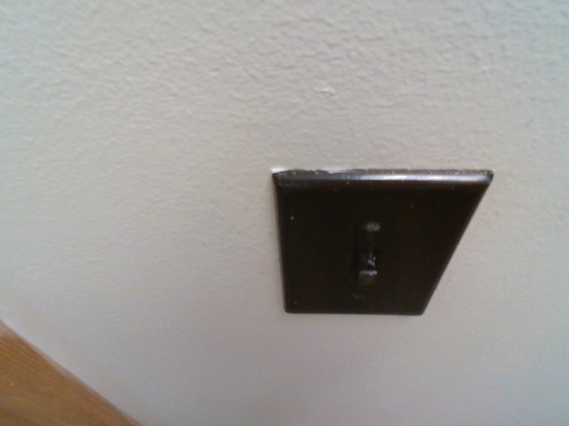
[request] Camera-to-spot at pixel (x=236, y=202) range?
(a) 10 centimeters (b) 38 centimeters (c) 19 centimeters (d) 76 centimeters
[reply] c
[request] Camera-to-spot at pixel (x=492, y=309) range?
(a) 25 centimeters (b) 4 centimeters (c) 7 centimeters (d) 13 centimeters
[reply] a
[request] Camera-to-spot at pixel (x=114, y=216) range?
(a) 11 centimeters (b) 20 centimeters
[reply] b
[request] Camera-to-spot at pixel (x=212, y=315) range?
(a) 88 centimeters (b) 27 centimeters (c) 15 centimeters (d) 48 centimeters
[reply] b
